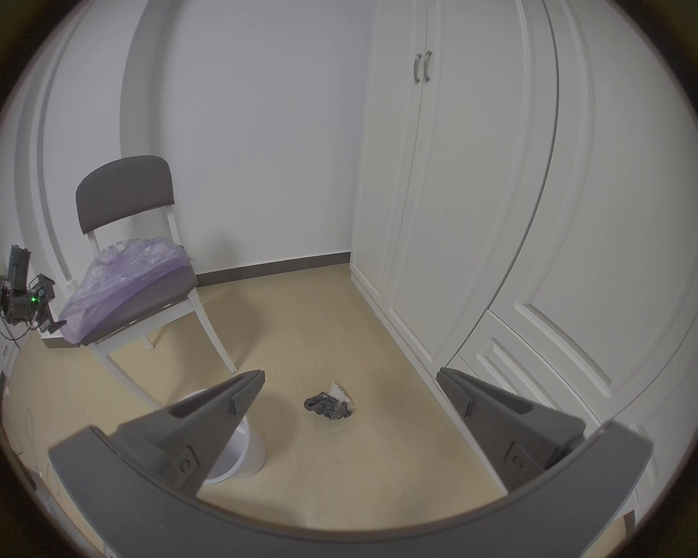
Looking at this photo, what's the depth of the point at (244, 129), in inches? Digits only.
27.7

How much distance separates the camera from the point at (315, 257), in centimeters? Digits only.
128.8

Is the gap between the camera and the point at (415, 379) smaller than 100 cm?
yes

